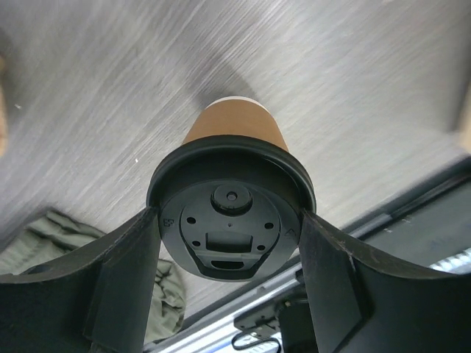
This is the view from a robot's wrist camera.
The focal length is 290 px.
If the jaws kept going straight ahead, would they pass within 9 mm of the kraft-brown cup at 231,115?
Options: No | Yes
No
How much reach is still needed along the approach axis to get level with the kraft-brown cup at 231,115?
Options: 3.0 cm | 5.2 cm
5.2 cm
